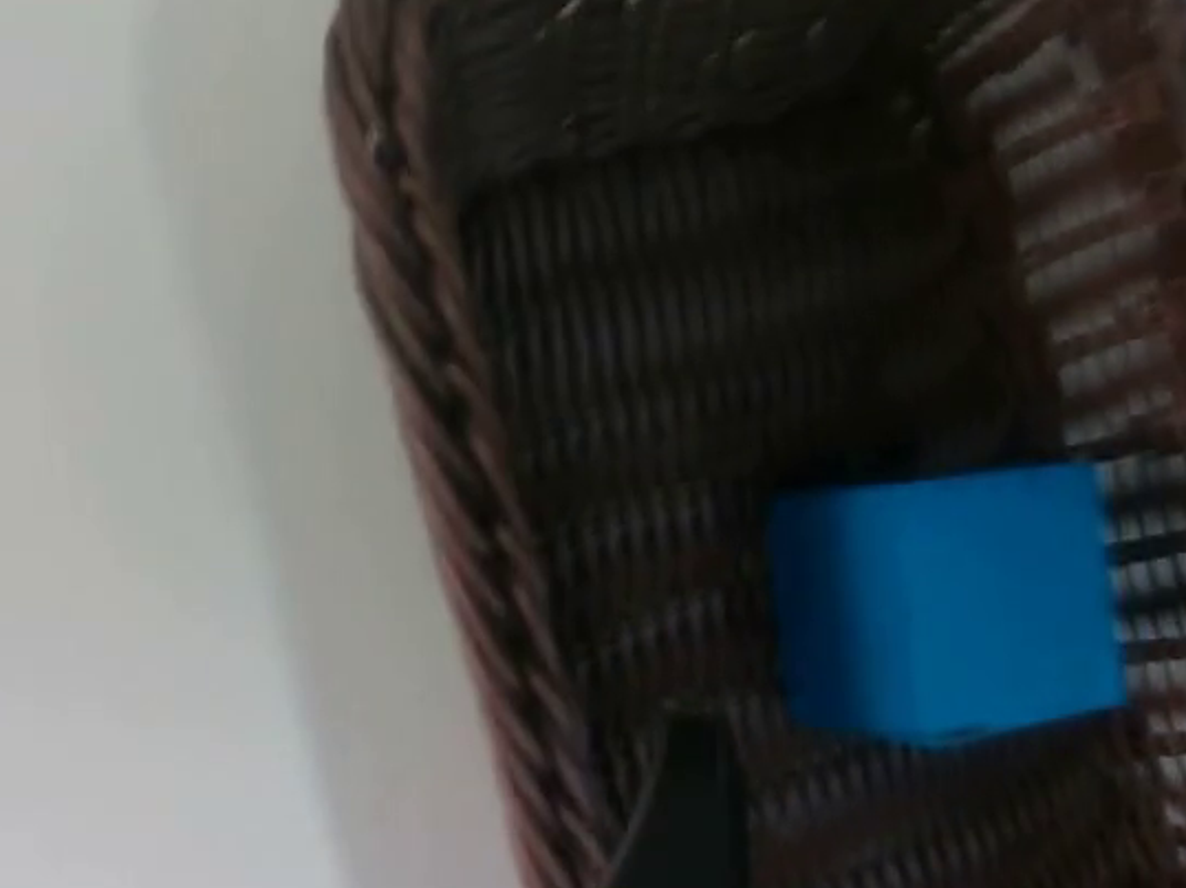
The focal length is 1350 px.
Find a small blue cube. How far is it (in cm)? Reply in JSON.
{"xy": [942, 607], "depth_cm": 26.5}
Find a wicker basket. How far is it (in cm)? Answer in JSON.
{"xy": [777, 183], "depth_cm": 32.5}
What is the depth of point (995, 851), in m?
0.328
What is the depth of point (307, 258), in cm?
29.4
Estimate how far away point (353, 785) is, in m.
0.287
